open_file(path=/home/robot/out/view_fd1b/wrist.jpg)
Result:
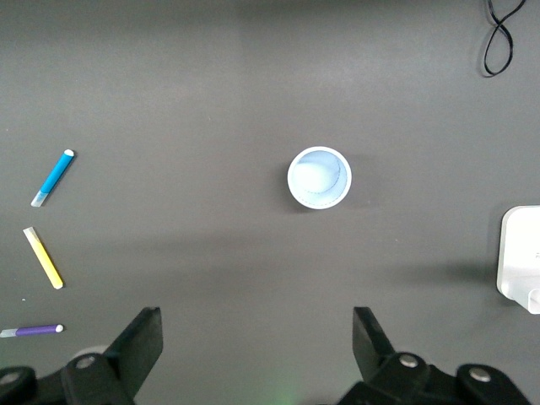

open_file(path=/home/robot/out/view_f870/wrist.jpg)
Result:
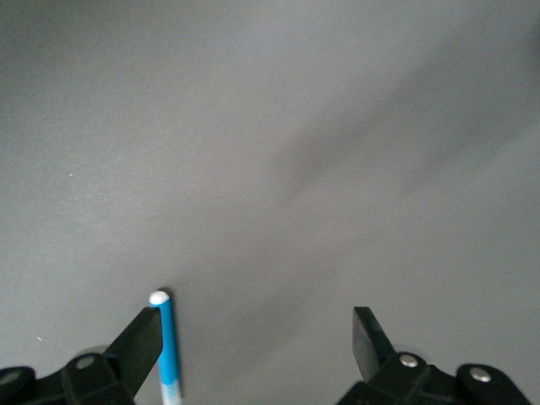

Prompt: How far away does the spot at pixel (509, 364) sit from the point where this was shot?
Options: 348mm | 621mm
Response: 348mm

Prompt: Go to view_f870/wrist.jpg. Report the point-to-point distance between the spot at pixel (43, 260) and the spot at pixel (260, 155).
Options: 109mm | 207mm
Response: 207mm

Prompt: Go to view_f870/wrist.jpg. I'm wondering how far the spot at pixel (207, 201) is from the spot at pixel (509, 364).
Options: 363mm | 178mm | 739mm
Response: 363mm

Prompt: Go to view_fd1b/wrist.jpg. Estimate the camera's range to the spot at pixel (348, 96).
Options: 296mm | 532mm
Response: 532mm

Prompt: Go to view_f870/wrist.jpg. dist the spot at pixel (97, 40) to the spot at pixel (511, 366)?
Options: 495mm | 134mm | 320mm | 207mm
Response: 495mm

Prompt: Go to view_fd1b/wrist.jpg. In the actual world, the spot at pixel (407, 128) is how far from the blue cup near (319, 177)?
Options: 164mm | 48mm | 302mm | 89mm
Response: 164mm

